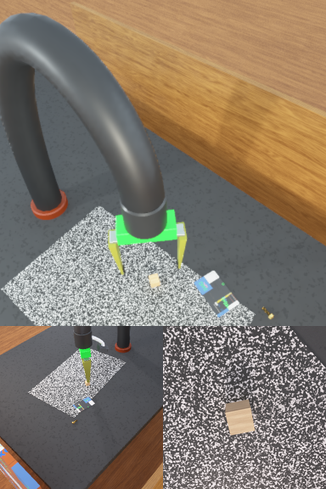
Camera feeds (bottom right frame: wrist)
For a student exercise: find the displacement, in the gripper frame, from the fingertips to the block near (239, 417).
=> 0.1 inches right, 0.2 inches up and 1.6 inches forward.
